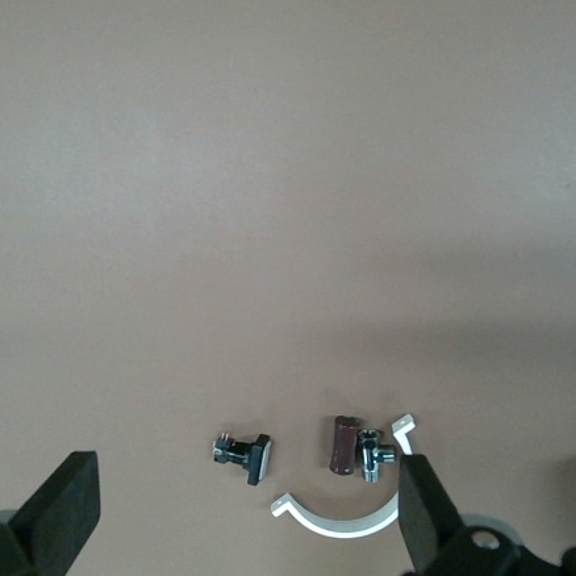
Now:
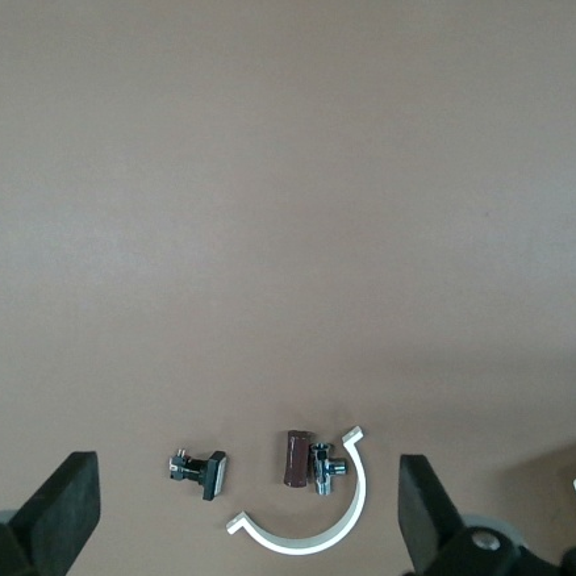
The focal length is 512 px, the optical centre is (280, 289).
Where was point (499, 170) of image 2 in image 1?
out of view
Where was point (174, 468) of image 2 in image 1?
[217, 452]
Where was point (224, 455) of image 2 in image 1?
[268, 439]
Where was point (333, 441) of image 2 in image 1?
[382, 427]
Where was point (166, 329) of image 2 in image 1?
[206, 310]
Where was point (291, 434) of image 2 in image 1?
[338, 421]
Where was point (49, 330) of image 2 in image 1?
[84, 310]
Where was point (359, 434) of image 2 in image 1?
[411, 424]
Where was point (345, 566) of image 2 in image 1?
[390, 548]
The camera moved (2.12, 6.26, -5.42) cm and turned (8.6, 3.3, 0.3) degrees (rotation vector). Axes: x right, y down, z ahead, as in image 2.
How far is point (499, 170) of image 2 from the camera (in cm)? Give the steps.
In image 1: out of view, so can't triangulate
Estimated depth ≈ 62.2 cm
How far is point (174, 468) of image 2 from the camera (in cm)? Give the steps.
In image 1: (217, 452)
Lens distortion: small
Without the rotation = (217, 452) rotated by (-8.6, -3.3, -0.3) degrees = (183, 544)
Shift in y = 544 - 468 = 76 px
Pixels from centre = 544 - 289 = 255 px
Depth = (focal length * move down - pixels from centre * move ahead) / shift = (512 * 6.26 - 255 * (-5.42)) / 76 = (3205.12 - (-1382.1)) / 76 = 4587.22 / 76 = 60.4 cm
